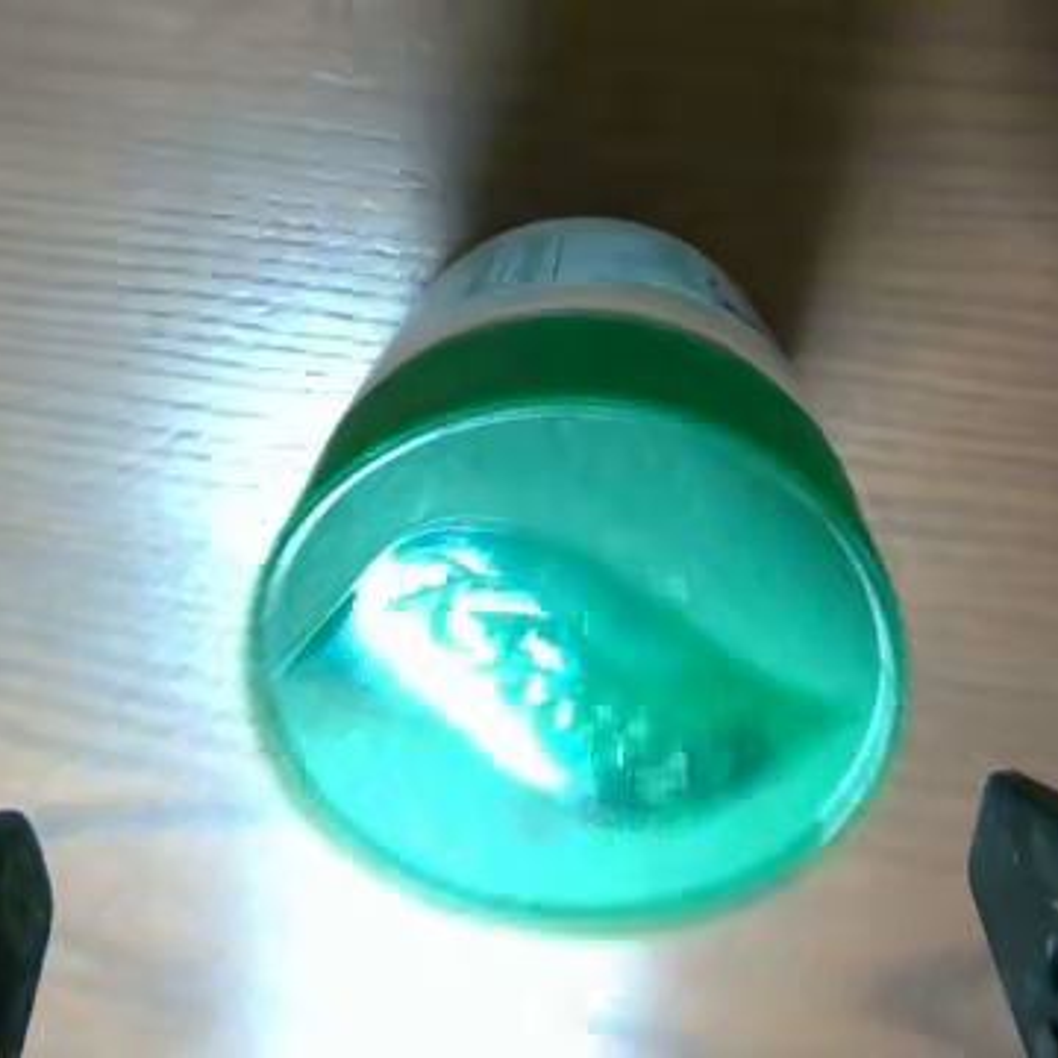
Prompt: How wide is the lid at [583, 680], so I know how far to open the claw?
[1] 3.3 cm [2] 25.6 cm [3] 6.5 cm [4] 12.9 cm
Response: [3] 6.5 cm

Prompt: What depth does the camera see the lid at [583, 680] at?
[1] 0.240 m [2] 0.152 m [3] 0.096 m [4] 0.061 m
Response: [3] 0.096 m

